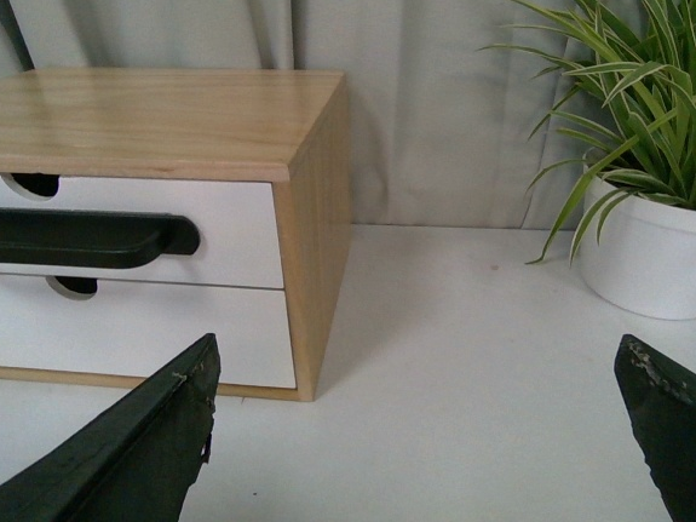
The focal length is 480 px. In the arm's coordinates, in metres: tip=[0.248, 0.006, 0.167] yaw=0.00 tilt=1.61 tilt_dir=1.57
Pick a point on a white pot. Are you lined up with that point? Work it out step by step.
White pot: pixel (659, 256)
Where the gripper would land if it went straight down: below the picture
Gap right in the picture ≈ 0.262 m
Gap up in the picture ≈ 0.309 m
Picture right, in the arm's axes = (cos(yaw), sin(yaw)) = (cos(0.00), sin(0.00)) = (1.000, 0.000)
Picture up, in the arm's axes = (-sin(yaw), cos(yaw)) = (0.000, 1.000)
Move = gap right · picture right + gap up · picture up = 0.262 · (1.000, 0.000) + 0.309 · (0.000, 1.000) = (0.262, 0.309) m
Goal = tip + move = (0.248, 0.006) + (0.262, 0.309) = (0.510, 0.315) m
Length of the move = √(0.262² + 0.309²) = 0.405 m
Lined up (within 0.02 m)? 0.405 ≥ 0.02, so no
